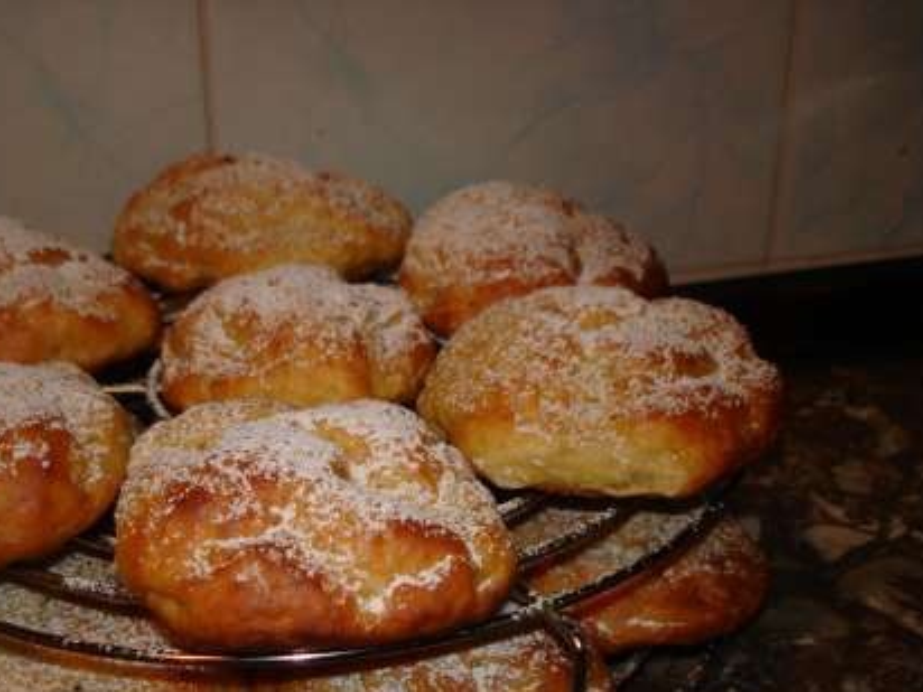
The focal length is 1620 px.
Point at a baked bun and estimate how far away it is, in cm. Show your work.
Location: (305, 527)
Opposite edges: (117, 513), (507, 540)
Span in pixels = √((507 - 117)² + (540 - 513)²) = 391 px
Actual span ≈ 9.0 cm
Depth = focal length × actual span / span in pixels = 1620 × 9.0 / 391 = 37.3 cm
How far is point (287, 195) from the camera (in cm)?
54.4
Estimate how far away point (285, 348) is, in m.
0.47
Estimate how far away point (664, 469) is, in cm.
41.7
